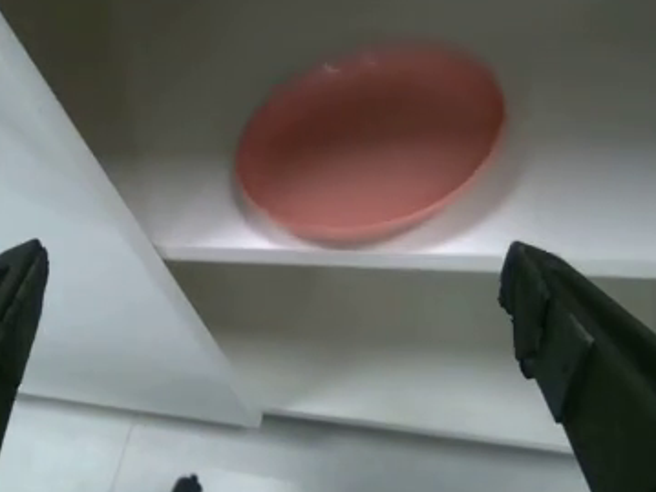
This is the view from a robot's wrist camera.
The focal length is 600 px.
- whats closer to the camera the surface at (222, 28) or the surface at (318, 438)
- The surface at (222, 28).
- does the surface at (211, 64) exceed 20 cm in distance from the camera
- Yes.
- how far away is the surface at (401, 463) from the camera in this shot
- Roughly 67.7 cm.
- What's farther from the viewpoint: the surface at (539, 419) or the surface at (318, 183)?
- The surface at (539, 419).
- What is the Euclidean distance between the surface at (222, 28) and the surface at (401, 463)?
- Roughly 49.4 cm.
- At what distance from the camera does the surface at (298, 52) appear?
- Roughly 47.1 cm.
